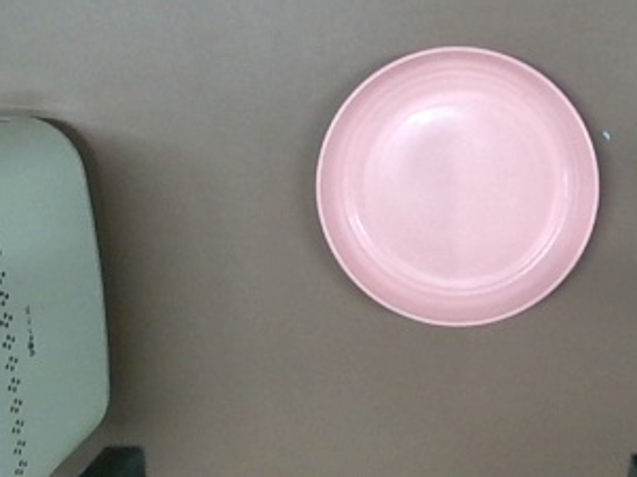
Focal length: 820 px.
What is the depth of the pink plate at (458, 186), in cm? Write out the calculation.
Real span ≈ 20.3 cm
Opposite edges: (317, 186), (600, 186)
Span in pixels = 600 - 317 = 283 px
Distance = focal length * real span / span in pixels = 820 * 20.3 / 283 = 58.8 cm
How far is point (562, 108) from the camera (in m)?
0.579
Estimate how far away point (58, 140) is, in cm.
57.5
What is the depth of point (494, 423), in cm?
62.7
